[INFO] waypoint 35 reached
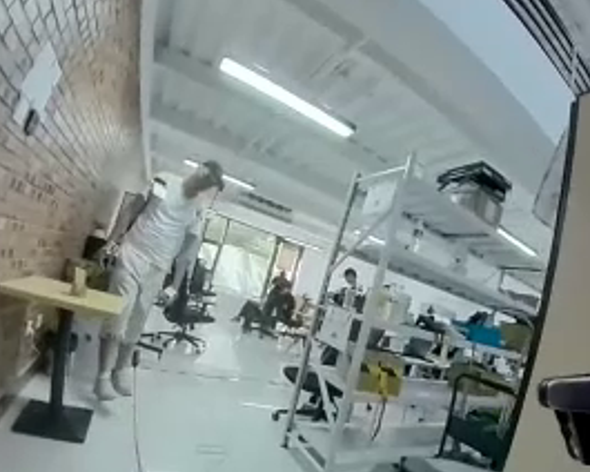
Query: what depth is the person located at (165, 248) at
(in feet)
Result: 7.9 feet.
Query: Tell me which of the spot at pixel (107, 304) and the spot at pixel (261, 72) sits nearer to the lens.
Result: The spot at pixel (107, 304).
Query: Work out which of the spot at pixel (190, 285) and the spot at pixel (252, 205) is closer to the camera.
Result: The spot at pixel (190, 285).
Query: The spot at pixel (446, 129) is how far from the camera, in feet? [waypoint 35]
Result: 9.9 feet.
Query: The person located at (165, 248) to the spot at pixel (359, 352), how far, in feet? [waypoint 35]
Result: 5.1 feet.
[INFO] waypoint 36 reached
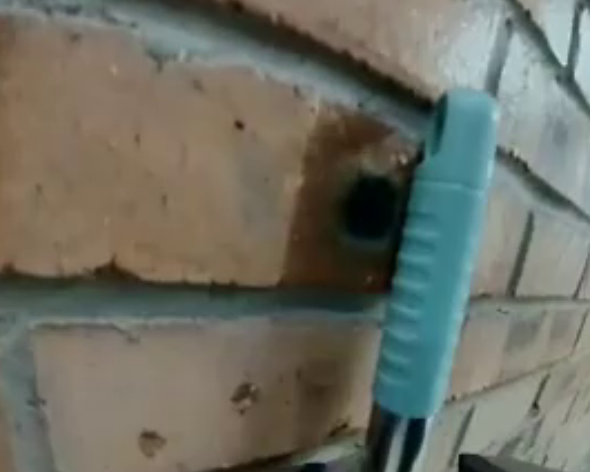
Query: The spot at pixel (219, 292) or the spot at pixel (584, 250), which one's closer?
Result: The spot at pixel (219, 292).
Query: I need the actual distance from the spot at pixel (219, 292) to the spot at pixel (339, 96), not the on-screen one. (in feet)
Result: 0.2 feet.
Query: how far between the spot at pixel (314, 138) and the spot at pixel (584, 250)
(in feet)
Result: 0.7 feet.
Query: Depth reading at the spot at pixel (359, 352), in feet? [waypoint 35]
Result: 5.3 feet.
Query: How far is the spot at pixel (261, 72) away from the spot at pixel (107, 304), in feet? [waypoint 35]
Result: 6.1 feet.
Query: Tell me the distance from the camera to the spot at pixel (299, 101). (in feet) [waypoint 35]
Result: 8.7 feet.
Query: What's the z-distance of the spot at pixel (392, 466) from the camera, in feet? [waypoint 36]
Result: 0.3 feet.
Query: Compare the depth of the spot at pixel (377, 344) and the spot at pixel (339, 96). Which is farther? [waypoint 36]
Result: The spot at pixel (377, 344).
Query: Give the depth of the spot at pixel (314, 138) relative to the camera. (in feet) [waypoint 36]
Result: 0.3 feet.
